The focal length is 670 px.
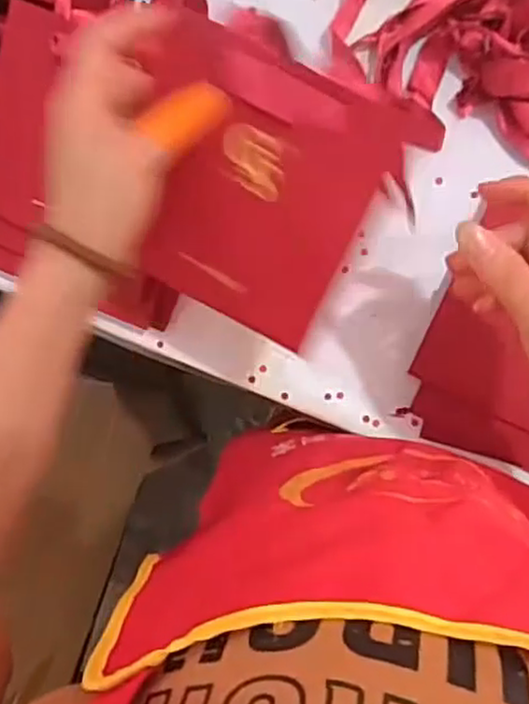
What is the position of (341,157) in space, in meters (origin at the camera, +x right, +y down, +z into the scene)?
(0.038, -0.096, 0.329)

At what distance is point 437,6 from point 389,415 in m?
0.276

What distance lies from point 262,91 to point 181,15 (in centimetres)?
5.3

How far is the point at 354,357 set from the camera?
46.4cm

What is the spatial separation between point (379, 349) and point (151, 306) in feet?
0.524

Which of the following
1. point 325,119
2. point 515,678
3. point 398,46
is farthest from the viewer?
point 398,46

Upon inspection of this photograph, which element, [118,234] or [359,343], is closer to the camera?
[118,234]

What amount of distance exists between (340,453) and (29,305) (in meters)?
0.209

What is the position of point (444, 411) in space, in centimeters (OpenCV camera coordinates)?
(12.1, 4.0, 45.3)

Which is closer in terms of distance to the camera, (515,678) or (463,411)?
(515,678)

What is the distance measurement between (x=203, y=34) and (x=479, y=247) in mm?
168

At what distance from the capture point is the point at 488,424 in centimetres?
44.6

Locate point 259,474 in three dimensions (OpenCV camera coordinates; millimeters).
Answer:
(-3, 76, 419)

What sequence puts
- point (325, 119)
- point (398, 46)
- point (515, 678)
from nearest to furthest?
point (515, 678)
point (325, 119)
point (398, 46)

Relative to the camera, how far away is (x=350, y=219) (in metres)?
0.342

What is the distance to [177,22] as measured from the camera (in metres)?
0.322

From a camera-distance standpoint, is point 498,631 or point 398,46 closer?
point 498,631

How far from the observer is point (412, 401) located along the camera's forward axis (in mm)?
454

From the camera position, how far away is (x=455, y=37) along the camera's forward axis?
0.453 metres

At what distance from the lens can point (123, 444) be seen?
30.74 inches

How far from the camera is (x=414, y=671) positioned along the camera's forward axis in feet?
0.568

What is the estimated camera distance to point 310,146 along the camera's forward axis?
329 mm

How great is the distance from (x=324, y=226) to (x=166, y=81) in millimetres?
107
